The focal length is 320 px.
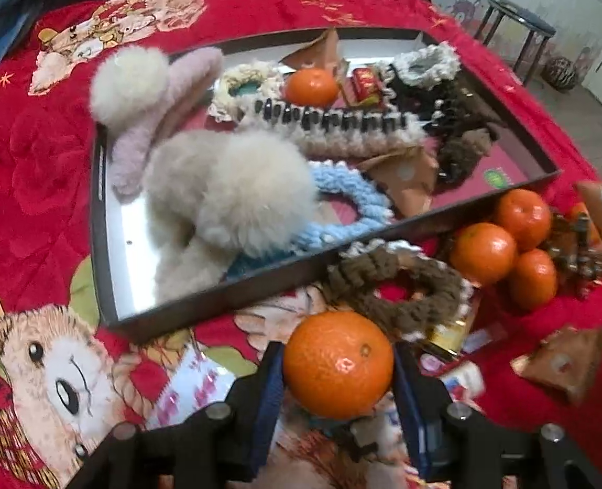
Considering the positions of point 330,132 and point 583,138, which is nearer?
point 330,132

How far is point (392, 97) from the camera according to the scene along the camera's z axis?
20.2 cm

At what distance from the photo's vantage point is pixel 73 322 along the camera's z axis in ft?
0.514

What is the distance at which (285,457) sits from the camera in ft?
0.420

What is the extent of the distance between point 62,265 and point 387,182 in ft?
0.714

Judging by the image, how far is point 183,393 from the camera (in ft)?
0.456

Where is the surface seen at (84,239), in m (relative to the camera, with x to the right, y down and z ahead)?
(-0.147, -0.006, 0.181)

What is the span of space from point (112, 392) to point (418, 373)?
6.03 inches

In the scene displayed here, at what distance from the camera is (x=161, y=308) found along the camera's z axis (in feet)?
0.420

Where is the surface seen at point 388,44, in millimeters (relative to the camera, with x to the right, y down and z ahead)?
(84, -212, 282)

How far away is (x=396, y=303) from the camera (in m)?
0.156

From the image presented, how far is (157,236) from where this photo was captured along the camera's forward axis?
18.5cm

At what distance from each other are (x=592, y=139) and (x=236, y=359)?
6.759 feet

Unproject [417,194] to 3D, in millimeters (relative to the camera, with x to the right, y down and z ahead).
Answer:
(67, -30, 177)

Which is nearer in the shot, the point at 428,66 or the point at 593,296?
the point at 593,296

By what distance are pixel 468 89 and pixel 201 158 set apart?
0.230 metres

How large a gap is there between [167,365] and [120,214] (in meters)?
0.105

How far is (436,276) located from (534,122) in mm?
284

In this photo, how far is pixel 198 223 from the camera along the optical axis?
136 mm

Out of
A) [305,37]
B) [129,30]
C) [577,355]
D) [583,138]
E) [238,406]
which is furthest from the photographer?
[583,138]

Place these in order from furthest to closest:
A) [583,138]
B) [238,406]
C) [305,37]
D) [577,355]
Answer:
1. [583,138]
2. [305,37]
3. [577,355]
4. [238,406]

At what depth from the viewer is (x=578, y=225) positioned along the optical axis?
0.151 m
